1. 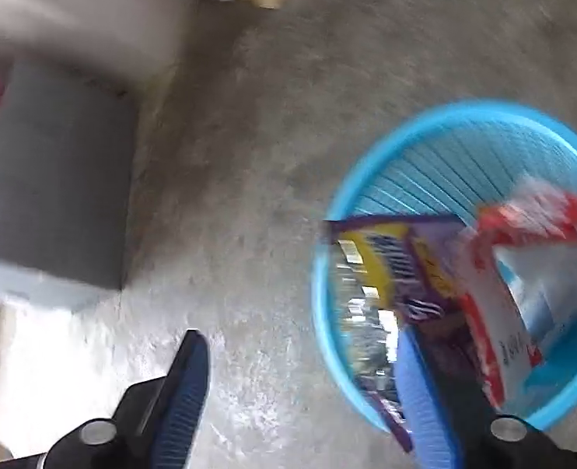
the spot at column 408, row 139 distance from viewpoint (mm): 366
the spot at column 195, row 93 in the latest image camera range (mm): 1093
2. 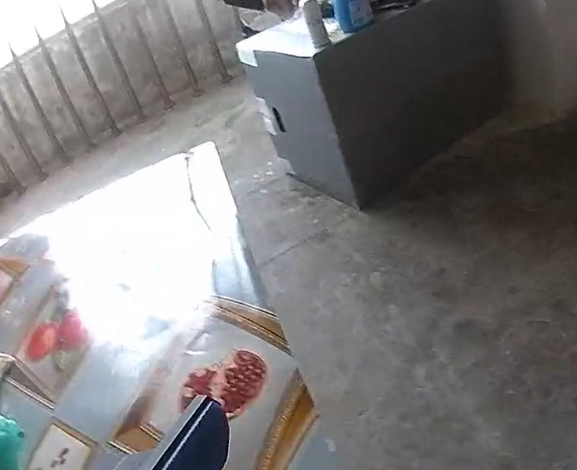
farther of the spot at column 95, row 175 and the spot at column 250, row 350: spot at column 95, row 175
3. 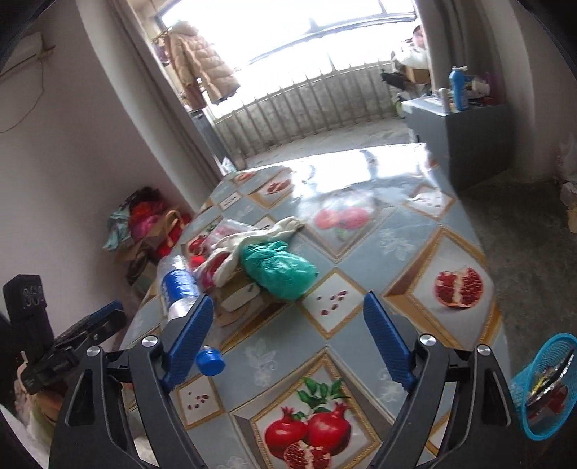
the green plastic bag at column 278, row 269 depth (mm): 247
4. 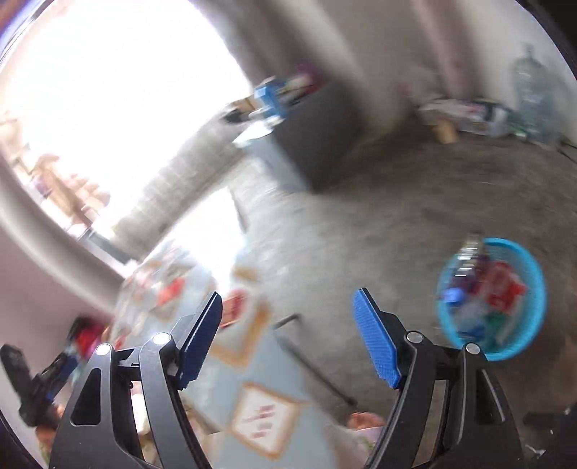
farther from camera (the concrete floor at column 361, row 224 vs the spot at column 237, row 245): concrete floor at column 361, row 224
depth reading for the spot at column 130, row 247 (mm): 2288
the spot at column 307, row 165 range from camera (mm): 1048
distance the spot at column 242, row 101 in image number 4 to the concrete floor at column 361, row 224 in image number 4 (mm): 1231
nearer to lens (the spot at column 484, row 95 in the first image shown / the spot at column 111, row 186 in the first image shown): spot at column 484, row 95 in the first image shown
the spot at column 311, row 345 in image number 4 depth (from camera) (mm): 678
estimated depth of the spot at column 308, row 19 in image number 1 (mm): 860
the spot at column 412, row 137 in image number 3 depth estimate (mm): 966
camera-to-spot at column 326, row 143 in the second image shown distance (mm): 1160
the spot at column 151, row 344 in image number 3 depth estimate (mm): 69
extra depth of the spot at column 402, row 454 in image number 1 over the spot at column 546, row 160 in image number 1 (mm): 195
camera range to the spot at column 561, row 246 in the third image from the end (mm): 897
